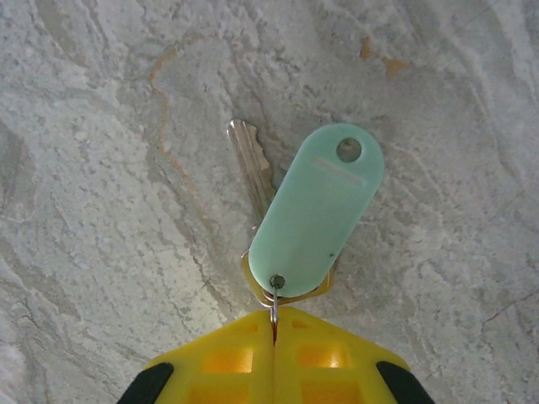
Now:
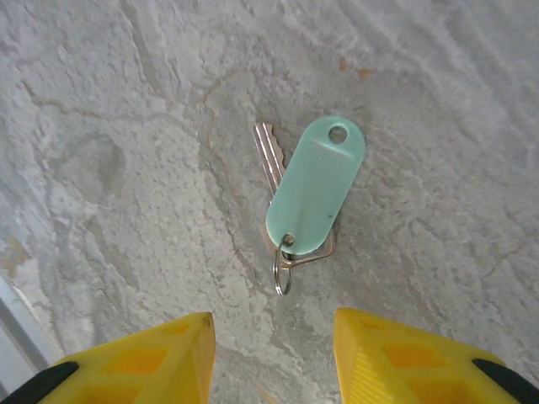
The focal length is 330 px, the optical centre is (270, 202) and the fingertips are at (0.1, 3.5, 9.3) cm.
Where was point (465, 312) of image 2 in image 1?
[458, 351]
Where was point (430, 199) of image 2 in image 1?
[448, 240]
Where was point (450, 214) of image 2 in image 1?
[467, 257]
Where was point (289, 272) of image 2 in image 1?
[273, 309]
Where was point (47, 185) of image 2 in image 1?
out of view
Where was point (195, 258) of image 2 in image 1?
[152, 288]
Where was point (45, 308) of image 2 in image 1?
out of view
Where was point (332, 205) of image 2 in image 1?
[334, 242]
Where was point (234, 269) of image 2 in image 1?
[203, 302]
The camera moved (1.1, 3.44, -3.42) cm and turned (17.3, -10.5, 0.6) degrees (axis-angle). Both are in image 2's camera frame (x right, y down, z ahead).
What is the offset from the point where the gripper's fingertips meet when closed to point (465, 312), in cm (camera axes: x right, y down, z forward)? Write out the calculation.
Same point in image 1: (458, 351)
Lens distortion: small
With the camera's turn undone = (458, 351) rotated by (-17.3, 10.5, -0.6) degrees = (614, 533)
Shift in y = 533 - 312 = 221 px
Pixels from centre = 533 - 202 = 331 px
Depth = (focal length * move down - pixels from centre * move ahead) / shift = (330 * 3.44 - 331 * (-3.42)) / 221 = (1135.2 - (-1132.02)) / 221 = 2267.22 / 221 = 10.3 cm
Right of the camera = (x - centre x) * depth / focal length = (465 - 270) * 10.3 / 330 = 6.1 cm
Down from the camera = (y - centre y) * depth / focal length = (312 - 202) * 10.3 / 330 = 3.4 cm
From the fingertips = (right, down, depth) - fingertips = (6.1, 3.4, 10.3) - (0.1, 3.5, 9.3) = (6.0, -0.1, 1.0) cm
Between the fingers? no
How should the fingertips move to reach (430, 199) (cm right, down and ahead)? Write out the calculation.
Same point in image 1: (448, 240)
Lens distortion: small
With the camera's turn undone = (448, 240) rotated by (-17.3, 10.5, -0.6) degrees = (560, 359)
Shift in y = 359 - 199 = 160 px
Pixels from centre = 359 - 202 = 157 px
Depth = (focal length * move down - pixels from centre * move ahead) / shift = (330 * 3.44 - 157 * (-3.42)) / 160 = (1135.2 - (-536.94)) / 160 = 1672.14 / 160 = 10.5 cm
Right of the camera = (x - centre x) * depth / focal length = (430 - 270) * 10.5 / 330 = 5.1 cm
Down from the camera = (y - centre y) * depth / focal length = (199 - 202) * 10.5 / 330 = -0.1 cm
From the fingertips = (right, down, depth) - fingertips = (5.1, -0.1, 10.5) - (0.1, 3.5, 9.3) = (5.0, -3.6, 1.2) cm
Between the fingers? no
